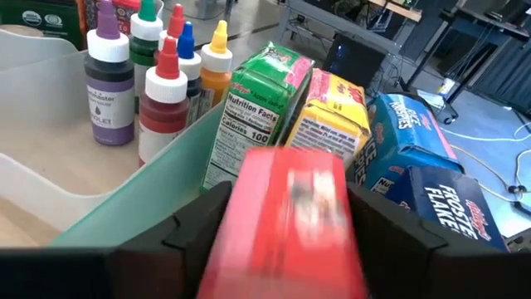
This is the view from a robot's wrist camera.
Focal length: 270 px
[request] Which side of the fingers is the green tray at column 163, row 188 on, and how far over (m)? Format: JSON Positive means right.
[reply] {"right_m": -0.080}
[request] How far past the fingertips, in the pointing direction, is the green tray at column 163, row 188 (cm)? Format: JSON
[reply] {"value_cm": 6.7}
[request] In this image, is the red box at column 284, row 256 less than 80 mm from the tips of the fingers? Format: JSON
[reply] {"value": true}
